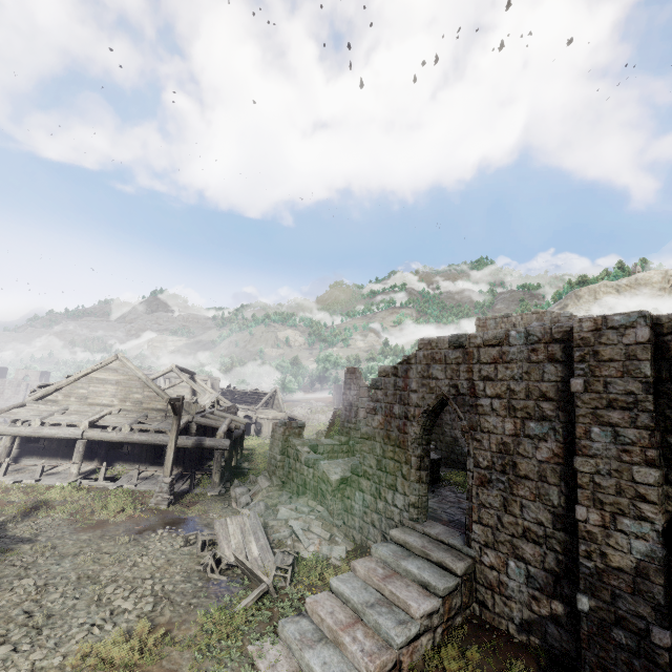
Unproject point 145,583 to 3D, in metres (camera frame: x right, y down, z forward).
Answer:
(-5.24, 6.80, 9.24)

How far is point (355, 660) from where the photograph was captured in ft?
22.3

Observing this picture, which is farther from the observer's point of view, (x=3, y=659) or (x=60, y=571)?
(x=60, y=571)

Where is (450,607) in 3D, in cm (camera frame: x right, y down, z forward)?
(278, 657, 813)

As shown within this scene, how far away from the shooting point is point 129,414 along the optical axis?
19.2m

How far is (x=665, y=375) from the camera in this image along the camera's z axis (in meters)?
6.59

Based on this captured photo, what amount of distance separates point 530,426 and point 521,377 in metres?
1.24

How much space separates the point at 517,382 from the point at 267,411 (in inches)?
1563

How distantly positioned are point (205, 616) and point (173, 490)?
8.66 m

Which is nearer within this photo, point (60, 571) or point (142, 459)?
point (60, 571)

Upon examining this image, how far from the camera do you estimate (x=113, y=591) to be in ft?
28.8

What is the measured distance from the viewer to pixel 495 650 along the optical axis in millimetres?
7520

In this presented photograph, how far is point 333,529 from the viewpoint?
12.7 meters

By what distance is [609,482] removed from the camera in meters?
6.70

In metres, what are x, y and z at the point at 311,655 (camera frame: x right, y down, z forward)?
(-0.51, 6.61, 6.94)

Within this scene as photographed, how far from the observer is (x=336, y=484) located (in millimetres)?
12930

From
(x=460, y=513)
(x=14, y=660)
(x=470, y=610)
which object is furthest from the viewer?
(x=460, y=513)

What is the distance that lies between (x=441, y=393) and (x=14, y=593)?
40.5 ft

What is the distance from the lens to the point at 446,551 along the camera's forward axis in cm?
914

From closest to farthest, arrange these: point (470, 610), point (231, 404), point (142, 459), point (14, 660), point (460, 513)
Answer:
point (14, 660)
point (470, 610)
point (460, 513)
point (142, 459)
point (231, 404)

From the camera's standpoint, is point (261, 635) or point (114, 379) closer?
point (261, 635)

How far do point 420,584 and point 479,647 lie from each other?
1.62 metres

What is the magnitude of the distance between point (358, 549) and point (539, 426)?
7.63 meters
